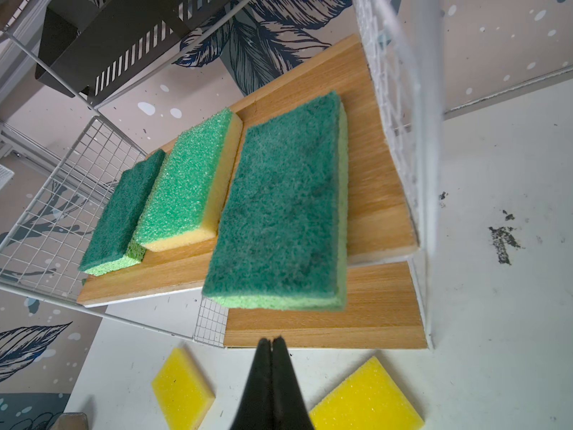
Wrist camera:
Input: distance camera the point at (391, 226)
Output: 11.2 centimeters
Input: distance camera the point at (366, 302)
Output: 33.0 centimeters
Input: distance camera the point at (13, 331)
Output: 50.0 centimeters
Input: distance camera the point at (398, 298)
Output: 31.4 centimeters
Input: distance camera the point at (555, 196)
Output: 31.0 centimeters
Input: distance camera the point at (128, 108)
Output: 49.3 centimeters
